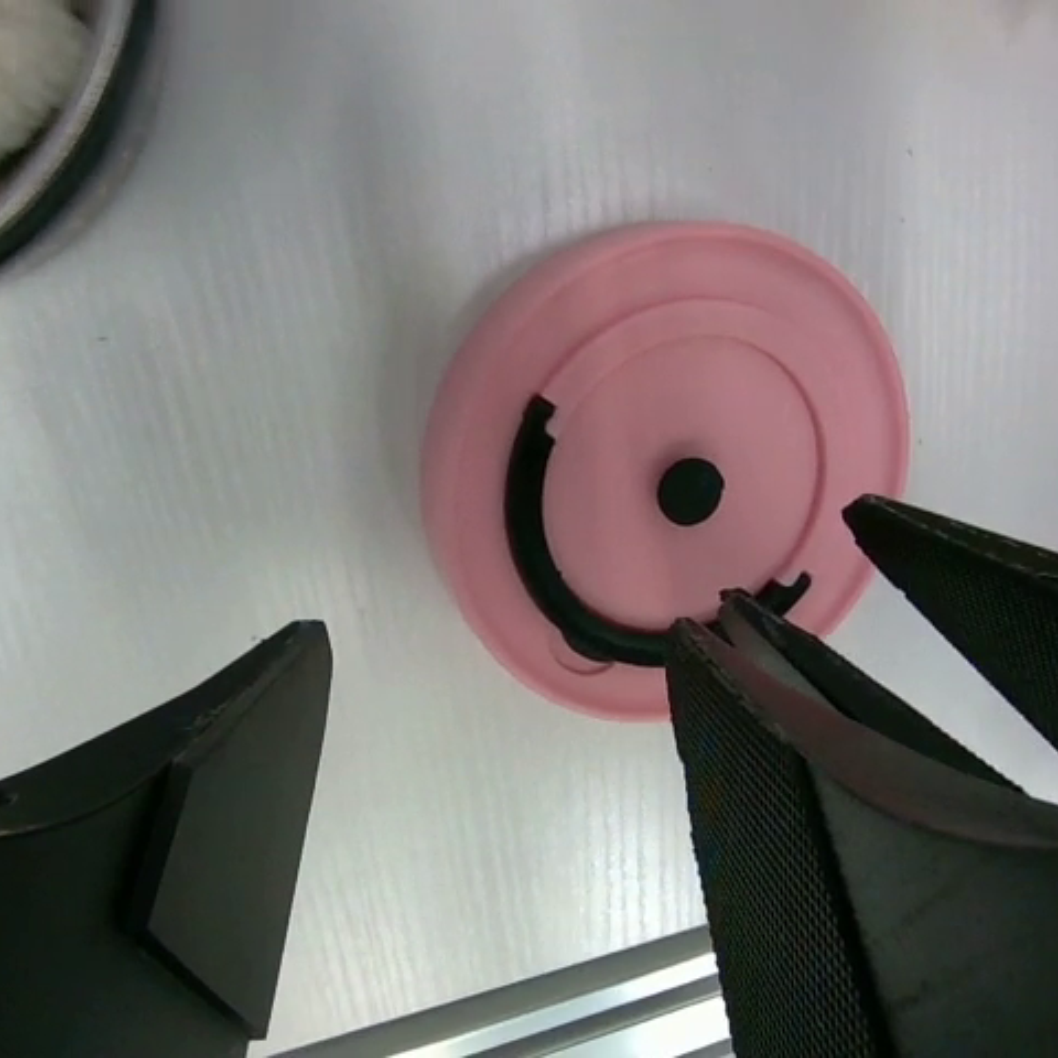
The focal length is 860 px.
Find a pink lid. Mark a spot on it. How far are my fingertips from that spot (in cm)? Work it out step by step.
Where the fingertips would meet: at (490, 641), depth ≈ 14.9 cm
Pink lid: at (662, 419), depth ≈ 19.9 cm
Forward = object depth - fingertip depth = 19.9 - 14.9 = 5.0 cm
Right of the fingertips ≈ 4.0 cm
Down from the fingertips ≈ -4.5 cm
Straight-line distance = √(forward² + right² + down²) = √(5.0² + 4.0² + (-4.5)²) = 7.8 cm
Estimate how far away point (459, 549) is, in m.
0.197
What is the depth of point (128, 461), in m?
0.187
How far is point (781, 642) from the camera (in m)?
0.143
